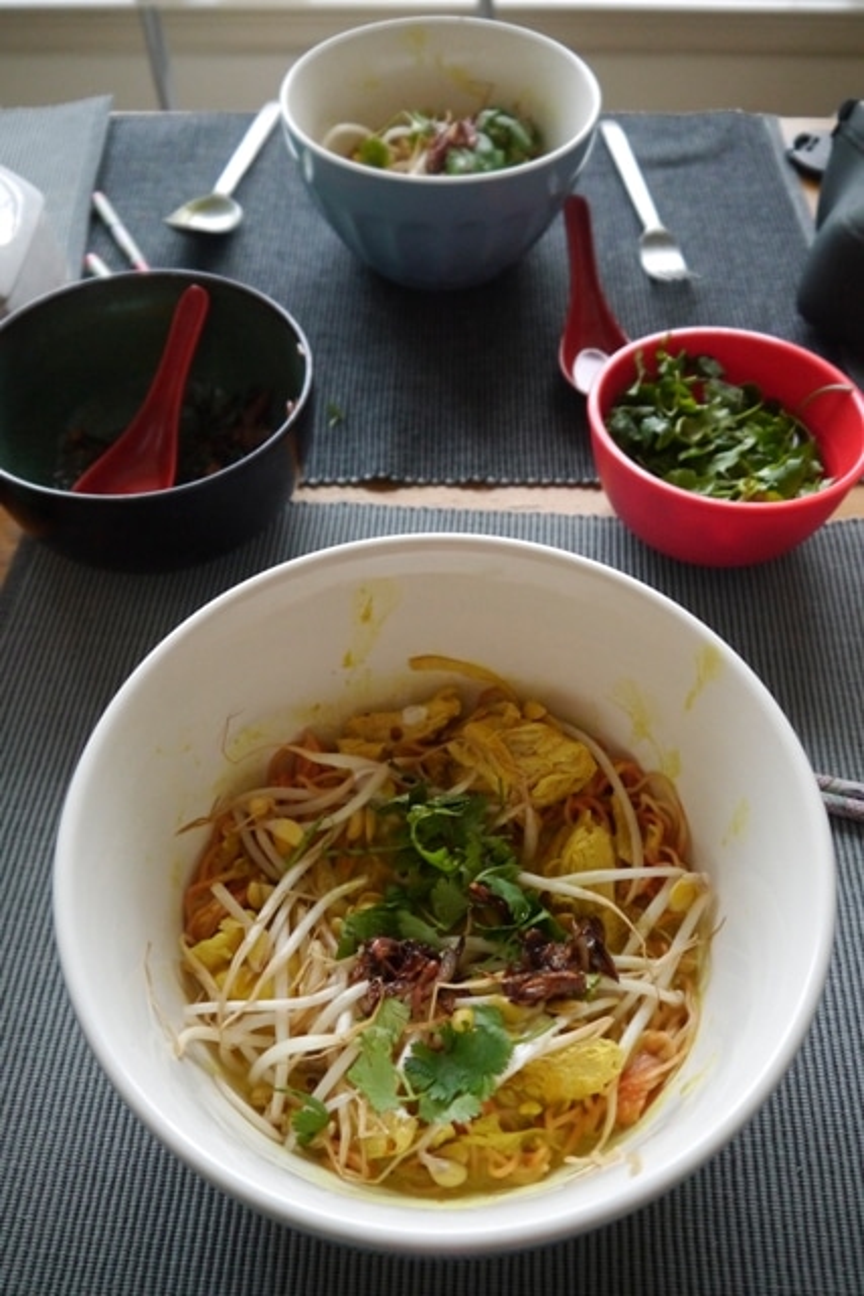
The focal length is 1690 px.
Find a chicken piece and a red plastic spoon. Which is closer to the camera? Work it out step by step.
Chicken piece: pixel (523, 756), depth ≈ 50.5 cm
Red plastic spoon: pixel (154, 416), depth ≈ 62.0 cm
Compare the depths: 50.5 < 62.0
Closer to the camera: chicken piece
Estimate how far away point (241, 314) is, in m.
0.620
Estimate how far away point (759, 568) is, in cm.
59.8
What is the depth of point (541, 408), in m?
0.654
